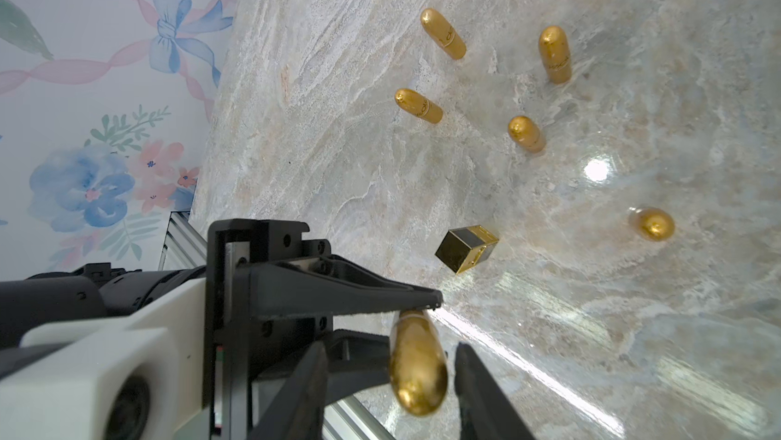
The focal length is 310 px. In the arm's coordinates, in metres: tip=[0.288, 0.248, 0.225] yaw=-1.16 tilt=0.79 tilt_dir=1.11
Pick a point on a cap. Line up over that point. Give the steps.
Cap: pixel (417, 370)
Spot straight below the gripper: (527, 270)
Gap right in the picture ≈ 0.005 m (measured parallel to the ground, though from here the point appears left of the landing spot)
Gap up in the picture ≈ -0.003 m
Picture right, in the arm's axes = (cos(yaw), sin(yaw)) = (cos(-1.16), sin(-1.16)) = (0.399, -0.917)
Picture up, in the arm's axes = (-sin(yaw), cos(yaw)) = (0.917, 0.399)
Move = gap right × picture right + gap up × picture up = 0.005 × (0.399, -0.917) + (-0.003) × (0.917, 0.399) = (-0.001, -0.006) m
Target = tip + move = (0.288, 0.248) + (-0.001, -0.006) = (0.287, 0.242) m
Length of the move = √((-0.001)² + (-0.006)²) = 0.006 m
Lined up to begin with (within 0.02 m)? 0.006 < 0.02, so yes
